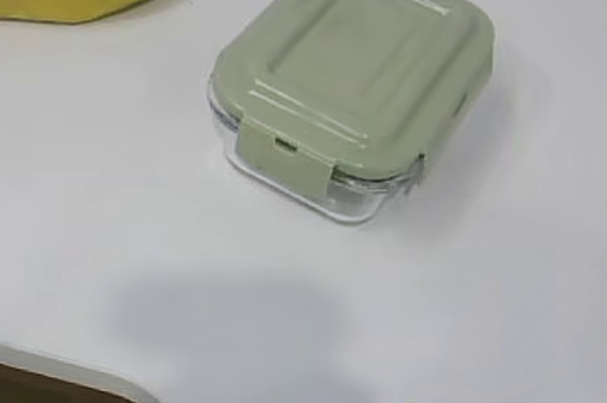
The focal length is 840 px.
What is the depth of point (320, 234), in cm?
40.7
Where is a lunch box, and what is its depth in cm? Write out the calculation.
Location: (353, 75)
Edges: (257, 17), (440, 146)
Span in pixels = sqrt((440 - 257)^2 + (146 - 17)^2) = 224 px
Actual span ≈ 10.8 cm
Depth = focal length * actual span / span in pixels = 840 * 10.8 / 224 = 40.5 cm
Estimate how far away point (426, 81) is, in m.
0.387
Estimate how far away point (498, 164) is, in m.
0.452
